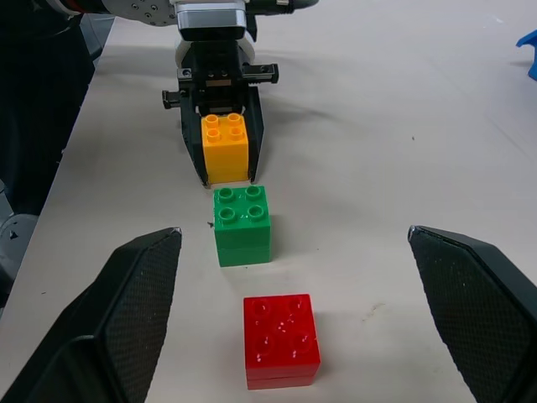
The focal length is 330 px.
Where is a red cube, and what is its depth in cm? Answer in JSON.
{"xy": [282, 357], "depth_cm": 13.3}
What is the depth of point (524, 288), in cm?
6.4
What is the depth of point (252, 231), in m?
0.176
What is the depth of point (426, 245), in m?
0.093
